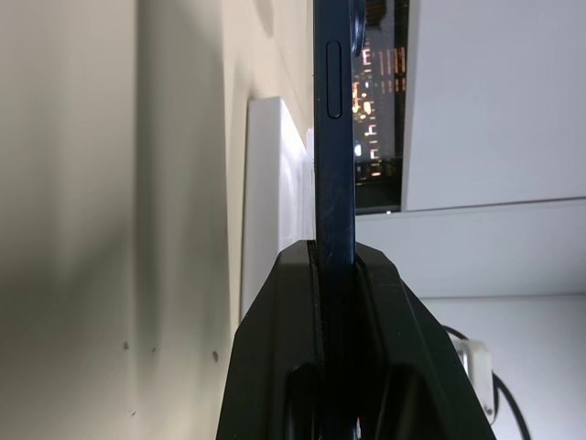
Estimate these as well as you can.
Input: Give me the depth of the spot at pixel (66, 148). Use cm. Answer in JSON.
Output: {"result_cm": 9.4}
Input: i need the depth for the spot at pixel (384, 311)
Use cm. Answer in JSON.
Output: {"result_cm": 6.4}
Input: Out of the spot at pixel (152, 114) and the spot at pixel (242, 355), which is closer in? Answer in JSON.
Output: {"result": "spot at pixel (242, 355)"}
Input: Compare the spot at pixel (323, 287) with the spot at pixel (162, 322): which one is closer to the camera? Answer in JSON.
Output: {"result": "spot at pixel (323, 287)"}
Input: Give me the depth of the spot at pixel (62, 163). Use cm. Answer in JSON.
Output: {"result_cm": 9.2}
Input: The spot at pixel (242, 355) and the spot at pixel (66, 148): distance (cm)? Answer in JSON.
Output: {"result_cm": 7.3}
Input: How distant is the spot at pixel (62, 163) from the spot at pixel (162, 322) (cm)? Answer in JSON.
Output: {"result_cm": 6.6}
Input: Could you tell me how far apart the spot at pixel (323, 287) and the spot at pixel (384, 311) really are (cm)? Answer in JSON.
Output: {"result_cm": 1.6}
